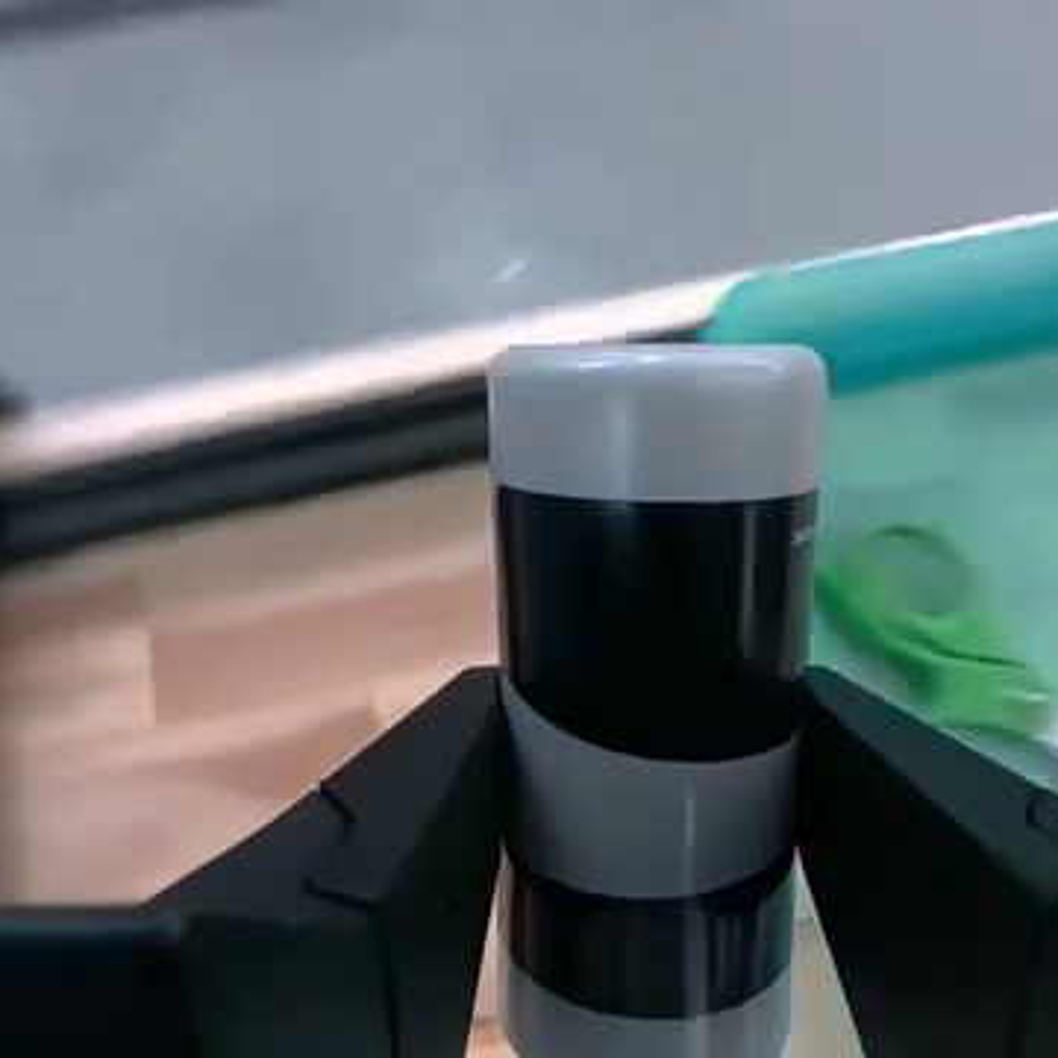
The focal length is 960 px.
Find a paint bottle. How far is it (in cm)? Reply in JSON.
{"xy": [656, 439], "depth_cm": 8.1}
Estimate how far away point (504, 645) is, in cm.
9.4
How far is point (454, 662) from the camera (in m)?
0.248
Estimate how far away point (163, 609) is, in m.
0.250
